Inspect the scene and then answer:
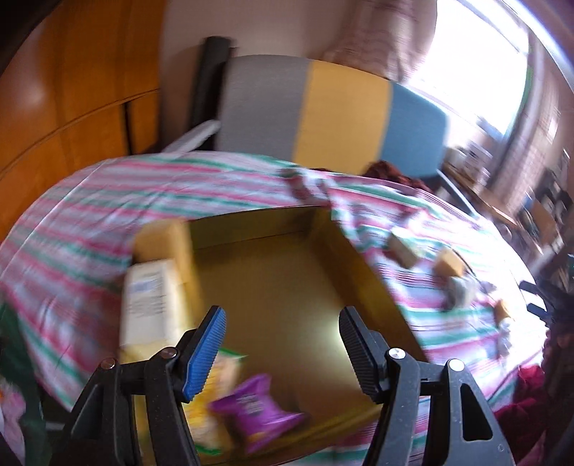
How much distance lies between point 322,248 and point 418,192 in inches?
15.02

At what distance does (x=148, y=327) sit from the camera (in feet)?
0.531

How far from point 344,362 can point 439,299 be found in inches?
8.50

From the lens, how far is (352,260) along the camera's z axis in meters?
0.278

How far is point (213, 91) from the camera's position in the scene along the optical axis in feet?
2.717

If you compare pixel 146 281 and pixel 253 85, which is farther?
pixel 253 85

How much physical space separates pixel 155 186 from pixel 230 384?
423 mm

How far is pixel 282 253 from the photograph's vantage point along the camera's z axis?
12.48 inches

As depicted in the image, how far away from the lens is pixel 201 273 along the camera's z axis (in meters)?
0.273

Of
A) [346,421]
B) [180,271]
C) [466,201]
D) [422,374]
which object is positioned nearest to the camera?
[422,374]

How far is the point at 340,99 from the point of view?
0.776m

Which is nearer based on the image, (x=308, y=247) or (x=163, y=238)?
(x=163, y=238)

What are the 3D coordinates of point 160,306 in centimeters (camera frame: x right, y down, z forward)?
(-11.4, 5.2, 17.9)

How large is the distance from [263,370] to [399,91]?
1.159 m

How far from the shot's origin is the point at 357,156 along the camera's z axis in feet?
2.988

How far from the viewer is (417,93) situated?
0.727 metres

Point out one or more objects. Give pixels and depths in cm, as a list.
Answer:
- purple packet [255, 409]: 14.5 cm
- cardboard box [362, 257]: 25.8 cm
- cream carton [151, 301]: 18.1 cm

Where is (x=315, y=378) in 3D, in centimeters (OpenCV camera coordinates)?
(3.5, 13.4, 20.1)
